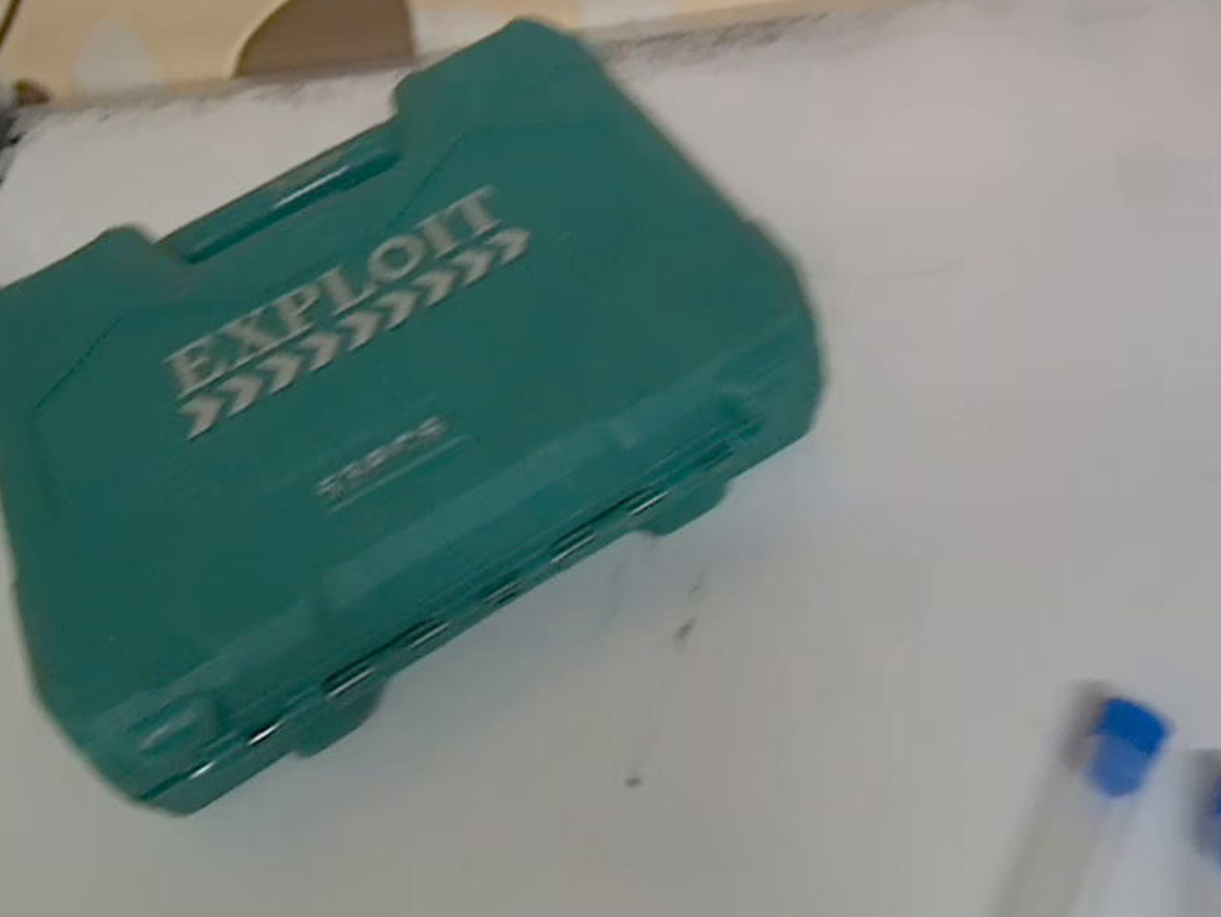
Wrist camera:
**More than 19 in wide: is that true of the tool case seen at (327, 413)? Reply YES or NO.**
NO

